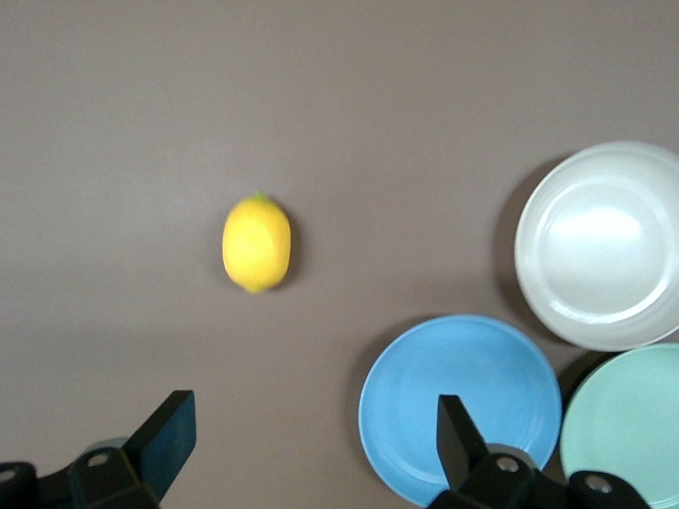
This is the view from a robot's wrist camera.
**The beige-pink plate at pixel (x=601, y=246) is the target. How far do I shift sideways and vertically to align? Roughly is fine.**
Right 0.27 metres / up 0.05 metres.

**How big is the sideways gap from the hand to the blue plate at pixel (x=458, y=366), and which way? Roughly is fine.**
Right 0.13 metres.

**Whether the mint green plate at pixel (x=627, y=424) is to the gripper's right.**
Yep.

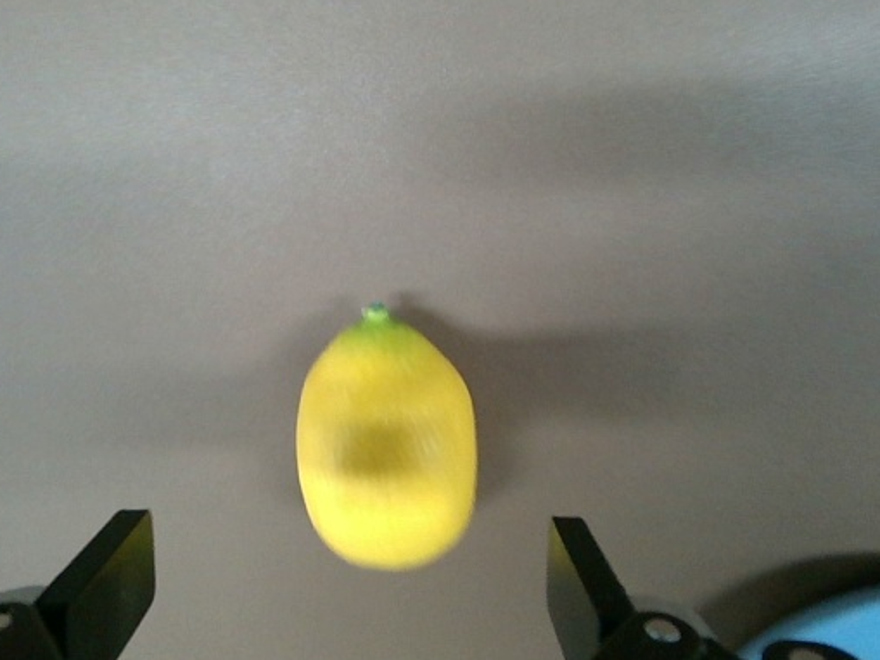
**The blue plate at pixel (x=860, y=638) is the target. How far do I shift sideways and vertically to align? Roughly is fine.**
Right 0.19 metres / down 0.08 metres.

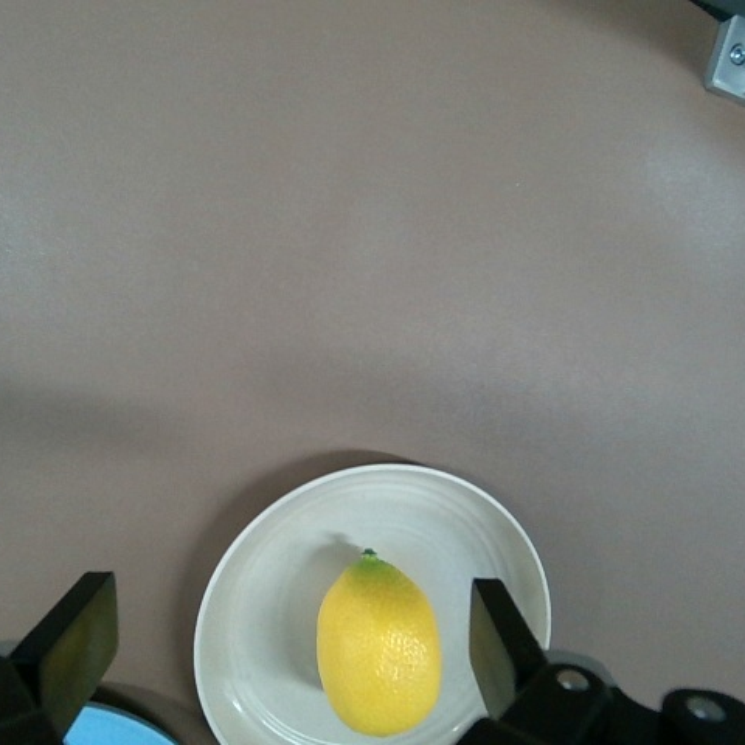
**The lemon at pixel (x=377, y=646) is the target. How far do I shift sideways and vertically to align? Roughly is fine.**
Right 0.03 metres / down 0.07 metres.

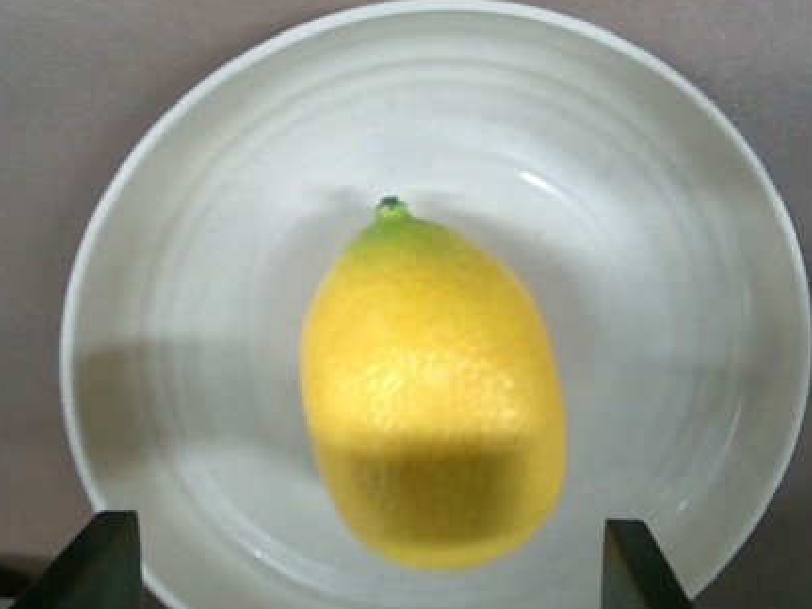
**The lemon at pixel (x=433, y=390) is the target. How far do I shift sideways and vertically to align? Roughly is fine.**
Right 0.01 metres / up 0.03 metres.

